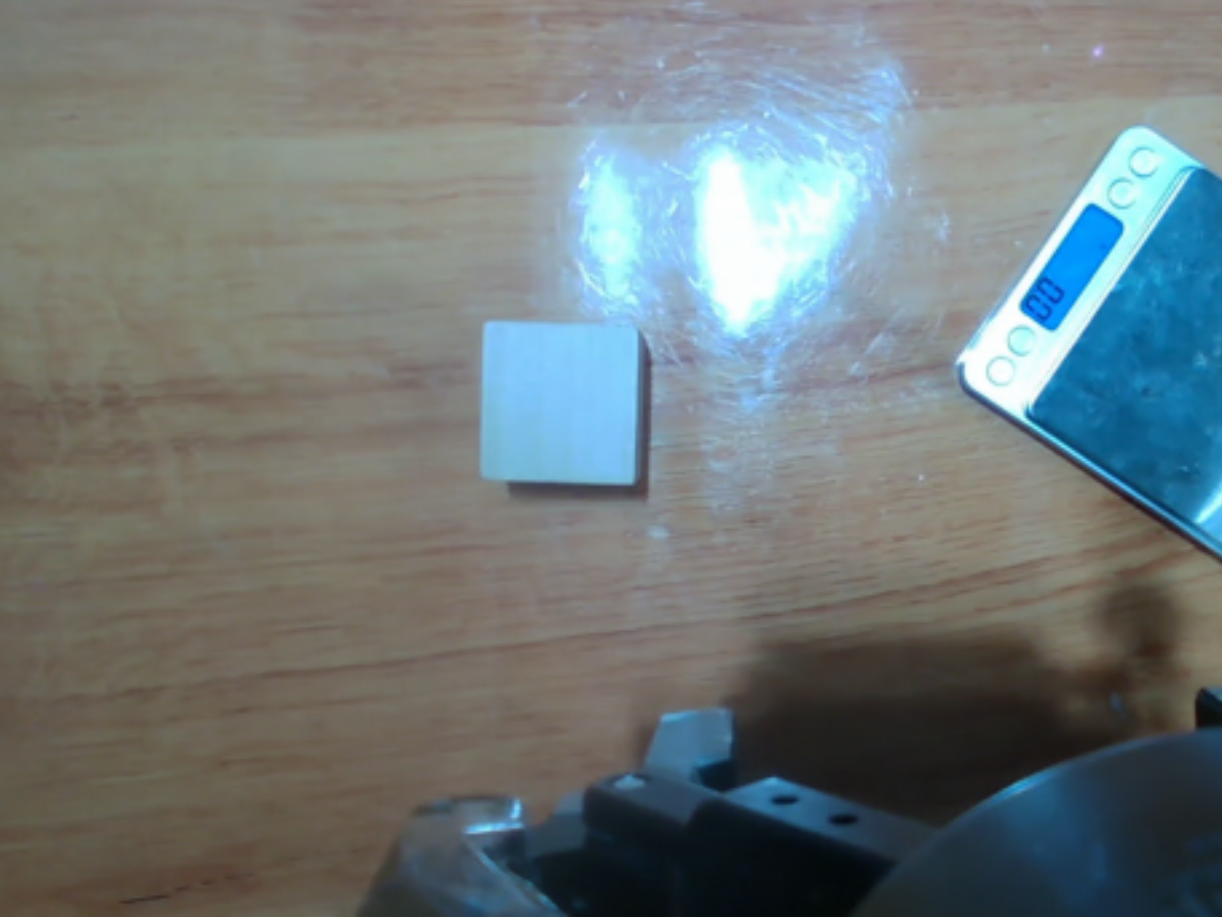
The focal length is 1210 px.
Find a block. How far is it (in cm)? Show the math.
Position in the image: (564, 368)
Edges: (484, 401), (644, 406)
Apparent size = sqrt((644 - 484)**2 + (406 - 401)**2) = 160 px
True size ~ 5.0 cm
Distance from the camera = focal length * true size / apparent size = 1210 * 5.0 / 160 = 37.8 cm
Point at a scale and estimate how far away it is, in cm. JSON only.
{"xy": [1191, 349], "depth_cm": 40.9}
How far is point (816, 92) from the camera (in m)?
0.423
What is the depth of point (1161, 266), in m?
0.410
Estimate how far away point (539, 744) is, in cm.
42.9
